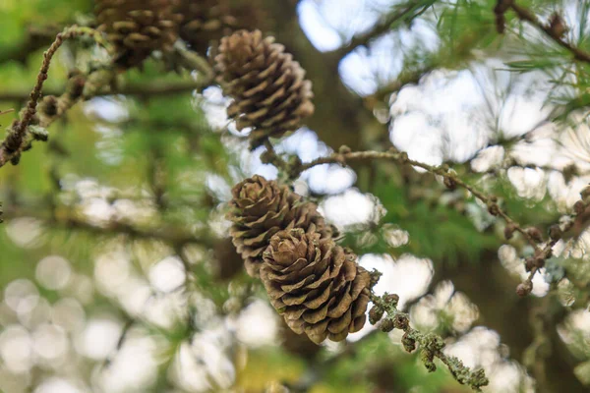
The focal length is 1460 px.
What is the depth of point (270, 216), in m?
0.395
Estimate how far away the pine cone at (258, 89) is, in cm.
42.2
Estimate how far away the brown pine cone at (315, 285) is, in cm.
38.0
